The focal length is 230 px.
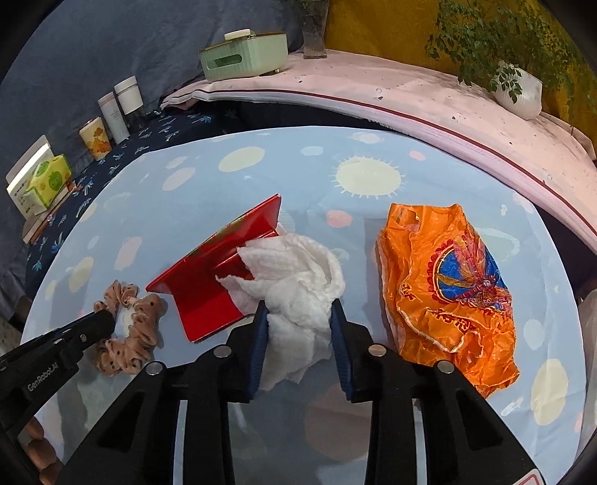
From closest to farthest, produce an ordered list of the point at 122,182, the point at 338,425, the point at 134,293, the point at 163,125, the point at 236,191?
the point at 338,425
the point at 134,293
the point at 236,191
the point at 122,182
the point at 163,125

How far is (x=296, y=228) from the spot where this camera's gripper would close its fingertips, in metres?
0.065

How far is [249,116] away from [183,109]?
0.825ft

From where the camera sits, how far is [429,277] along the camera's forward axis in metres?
0.123

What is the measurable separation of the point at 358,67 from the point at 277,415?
0.699 m

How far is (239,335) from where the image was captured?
0.088 meters

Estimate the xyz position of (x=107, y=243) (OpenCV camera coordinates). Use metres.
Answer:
(-0.219, -0.008, 0.195)

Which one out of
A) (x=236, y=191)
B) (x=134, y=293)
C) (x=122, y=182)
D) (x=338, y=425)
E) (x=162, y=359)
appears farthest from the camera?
(x=122, y=182)

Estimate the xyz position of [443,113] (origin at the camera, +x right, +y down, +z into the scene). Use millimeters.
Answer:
(177, -168, 206)

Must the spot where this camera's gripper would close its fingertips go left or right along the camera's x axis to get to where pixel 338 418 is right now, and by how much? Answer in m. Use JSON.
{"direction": "right", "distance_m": 0.017}

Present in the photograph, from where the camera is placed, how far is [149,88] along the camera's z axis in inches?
20.28

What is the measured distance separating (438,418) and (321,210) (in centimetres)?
15.5

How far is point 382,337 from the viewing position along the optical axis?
4.45 inches

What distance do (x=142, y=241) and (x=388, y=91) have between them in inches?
13.68

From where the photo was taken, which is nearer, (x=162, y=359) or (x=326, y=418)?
(x=326, y=418)

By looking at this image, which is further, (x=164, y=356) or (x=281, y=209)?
(x=281, y=209)

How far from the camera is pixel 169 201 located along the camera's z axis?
8.40 inches

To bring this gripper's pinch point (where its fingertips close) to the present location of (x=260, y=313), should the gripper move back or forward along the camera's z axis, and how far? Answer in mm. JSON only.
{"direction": "back", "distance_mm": 25}

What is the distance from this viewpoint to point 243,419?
3.66 inches

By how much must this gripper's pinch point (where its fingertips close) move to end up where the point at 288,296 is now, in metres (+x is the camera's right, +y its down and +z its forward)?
(-0.007, -0.015, -0.020)

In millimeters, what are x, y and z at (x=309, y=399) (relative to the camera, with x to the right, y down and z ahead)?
(5, 74, 98)

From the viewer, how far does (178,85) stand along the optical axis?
1.946ft

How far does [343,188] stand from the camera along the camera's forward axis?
0.620 feet

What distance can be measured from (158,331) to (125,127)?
78.0cm

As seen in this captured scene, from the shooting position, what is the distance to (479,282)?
0.115 meters

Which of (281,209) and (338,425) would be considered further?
(281,209)

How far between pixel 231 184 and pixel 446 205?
19.8 cm
